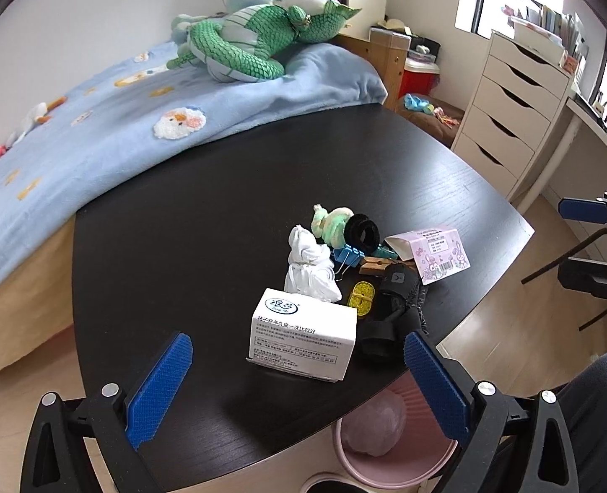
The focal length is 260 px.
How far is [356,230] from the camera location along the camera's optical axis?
0.730 ft

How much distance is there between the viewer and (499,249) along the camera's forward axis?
25.4 centimetres

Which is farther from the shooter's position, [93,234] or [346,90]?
[346,90]

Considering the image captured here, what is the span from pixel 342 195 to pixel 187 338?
0.764ft

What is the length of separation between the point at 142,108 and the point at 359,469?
78.9 cm

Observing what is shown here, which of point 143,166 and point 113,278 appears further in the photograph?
point 143,166

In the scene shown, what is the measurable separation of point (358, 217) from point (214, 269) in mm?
140

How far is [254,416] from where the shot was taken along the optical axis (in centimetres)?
15.7

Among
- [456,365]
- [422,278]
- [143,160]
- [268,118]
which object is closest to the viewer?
[456,365]

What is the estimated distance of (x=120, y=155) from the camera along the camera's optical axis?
0.970 feet

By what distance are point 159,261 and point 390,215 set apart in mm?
250

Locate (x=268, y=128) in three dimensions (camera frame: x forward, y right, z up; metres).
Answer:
(0.381, -0.055, 0.190)

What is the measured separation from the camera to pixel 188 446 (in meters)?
0.137

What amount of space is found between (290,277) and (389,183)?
19.5cm

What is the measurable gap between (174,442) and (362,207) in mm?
290

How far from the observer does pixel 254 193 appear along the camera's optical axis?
0.945 ft

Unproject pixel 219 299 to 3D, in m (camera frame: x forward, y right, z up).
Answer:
(0.211, -0.073, -0.046)

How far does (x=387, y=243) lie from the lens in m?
0.241

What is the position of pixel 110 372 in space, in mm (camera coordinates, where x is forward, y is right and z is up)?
(162, -174, -109)

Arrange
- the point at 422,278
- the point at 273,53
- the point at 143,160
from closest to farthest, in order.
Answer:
1. the point at 422,278
2. the point at 143,160
3. the point at 273,53

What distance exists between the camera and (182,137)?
32.7 cm

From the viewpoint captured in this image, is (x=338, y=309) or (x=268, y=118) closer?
(x=338, y=309)

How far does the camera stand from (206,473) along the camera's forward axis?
0.410 feet
